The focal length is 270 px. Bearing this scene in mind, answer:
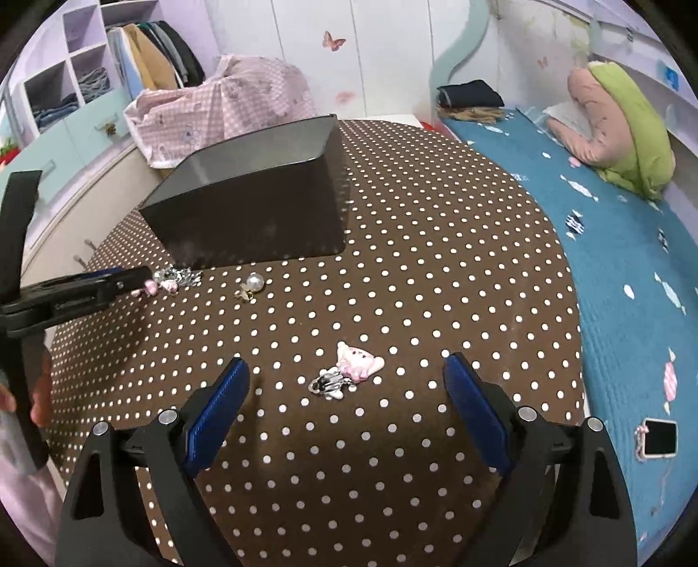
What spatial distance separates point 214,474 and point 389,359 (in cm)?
10.8

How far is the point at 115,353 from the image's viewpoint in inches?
6.23

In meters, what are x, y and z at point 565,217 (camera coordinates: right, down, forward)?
(0.626, -0.206, 0.555)

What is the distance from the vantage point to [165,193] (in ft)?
0.506

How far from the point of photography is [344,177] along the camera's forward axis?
19.6cm

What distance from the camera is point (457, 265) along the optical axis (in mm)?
156

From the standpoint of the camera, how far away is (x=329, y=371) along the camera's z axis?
0.124 meters

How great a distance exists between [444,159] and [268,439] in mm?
282

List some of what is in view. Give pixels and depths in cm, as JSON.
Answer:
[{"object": "small striped charm", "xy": [330, 381], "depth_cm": 12.1}]

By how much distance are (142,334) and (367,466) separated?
18.5 centimetres

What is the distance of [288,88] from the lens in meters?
0.968

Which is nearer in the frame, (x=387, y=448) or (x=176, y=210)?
(x=387, y=448)

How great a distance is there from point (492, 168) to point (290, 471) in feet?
0.973

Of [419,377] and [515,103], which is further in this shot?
[515,103]

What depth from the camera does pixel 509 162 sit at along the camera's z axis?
29.76 inches

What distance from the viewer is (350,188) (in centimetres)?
22.9

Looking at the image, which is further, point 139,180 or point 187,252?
point 139,180

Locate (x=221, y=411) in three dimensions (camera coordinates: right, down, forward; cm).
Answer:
(-4.4, 4.3, 8.2)
